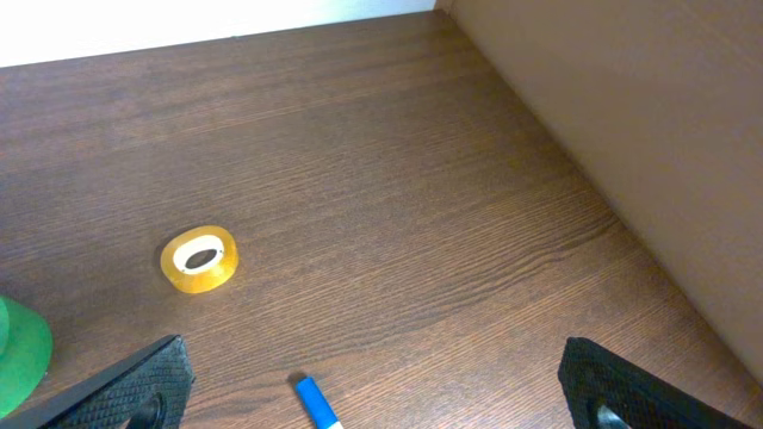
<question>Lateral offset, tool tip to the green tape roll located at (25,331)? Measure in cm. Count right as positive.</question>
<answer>-23.9</answer>
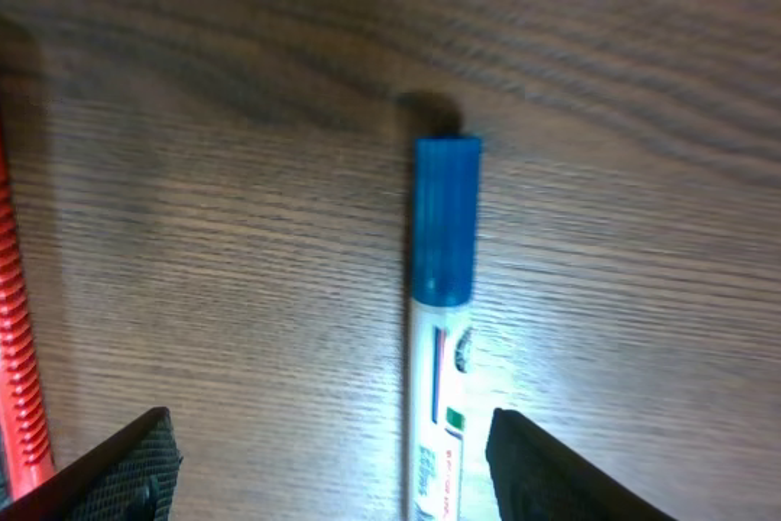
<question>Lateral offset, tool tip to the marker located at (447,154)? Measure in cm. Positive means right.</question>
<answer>+2.4</answer>
